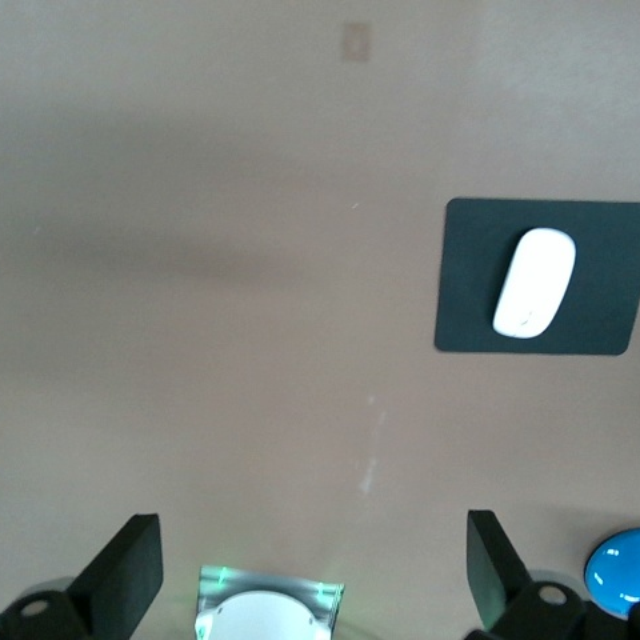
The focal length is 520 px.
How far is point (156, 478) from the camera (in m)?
0.622
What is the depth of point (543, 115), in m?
0.452
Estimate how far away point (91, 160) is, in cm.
47.0
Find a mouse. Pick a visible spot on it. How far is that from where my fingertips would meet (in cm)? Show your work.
Where the fingertips would meet: at (317, 521), depth ≈ 16.4 cm
Mouse: at (546, 254), depth ≈ 48.3 cm
Forward = object depth − fingertip depth = 48.3 − 16.4 = 31.9 cm
Right of the fingertips ≈ 19.5 cm
Down from the fingertips ≈ -13.0 cm
Distance = √(forward² + right² + down²) = √(31.9² + 19.5² + (-13.0)²) = 39.6 cm
